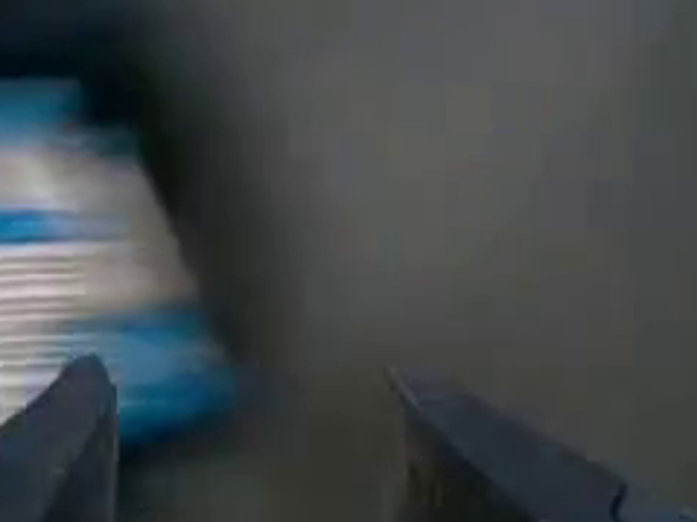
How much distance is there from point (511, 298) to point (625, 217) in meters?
0.04

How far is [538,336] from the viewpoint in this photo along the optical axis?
0.990 ft

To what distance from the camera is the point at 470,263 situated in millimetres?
305

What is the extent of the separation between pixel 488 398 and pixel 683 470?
56 mm

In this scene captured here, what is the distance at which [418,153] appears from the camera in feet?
1.02

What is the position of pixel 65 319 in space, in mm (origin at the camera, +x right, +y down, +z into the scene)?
(-88, 18, 285)

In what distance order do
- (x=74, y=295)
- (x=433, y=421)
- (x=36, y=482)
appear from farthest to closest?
(x=74, y=295) → (x=433, y=421) → (x=36, y=482)

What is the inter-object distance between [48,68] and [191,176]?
58 mm

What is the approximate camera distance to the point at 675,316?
30.3cm

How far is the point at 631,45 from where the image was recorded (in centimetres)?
31.6

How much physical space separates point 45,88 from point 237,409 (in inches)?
4.67

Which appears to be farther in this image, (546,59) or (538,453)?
(546,59)

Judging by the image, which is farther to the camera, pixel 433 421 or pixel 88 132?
pixel 88 132

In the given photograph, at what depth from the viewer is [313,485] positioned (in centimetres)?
29.4

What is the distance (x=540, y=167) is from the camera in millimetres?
310

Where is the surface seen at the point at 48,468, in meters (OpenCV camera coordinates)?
(-0.024, 0.017, 0.073)

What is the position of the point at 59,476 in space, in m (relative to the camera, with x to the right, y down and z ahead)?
(-0.022, 0.017, 0.071)

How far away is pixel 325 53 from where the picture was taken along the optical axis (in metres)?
0.31

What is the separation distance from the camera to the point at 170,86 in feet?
1.02

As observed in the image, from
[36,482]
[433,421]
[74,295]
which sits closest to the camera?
[36,482]

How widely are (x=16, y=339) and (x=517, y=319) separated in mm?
153
